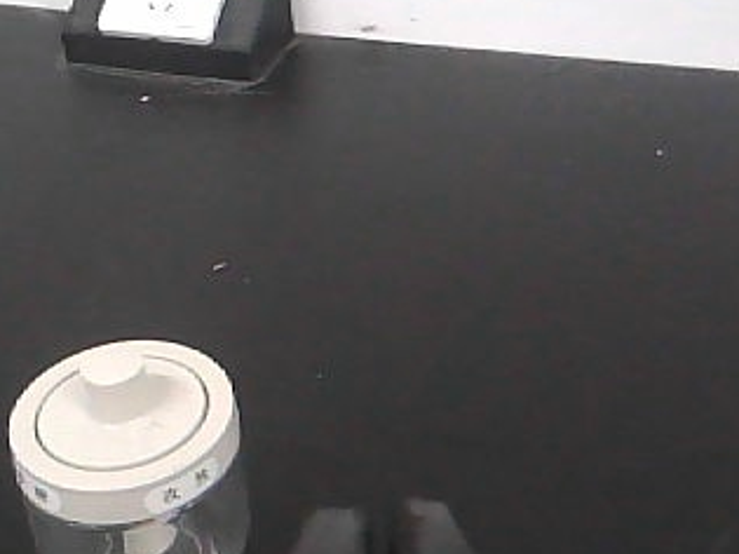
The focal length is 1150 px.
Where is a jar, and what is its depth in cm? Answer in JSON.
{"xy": [125, 433], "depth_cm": 39.8}
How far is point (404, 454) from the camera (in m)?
0.506
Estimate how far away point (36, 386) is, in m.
0.423
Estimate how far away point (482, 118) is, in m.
0.754
